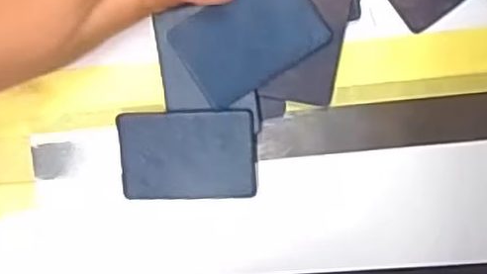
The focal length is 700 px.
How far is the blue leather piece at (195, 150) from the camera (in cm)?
27.2
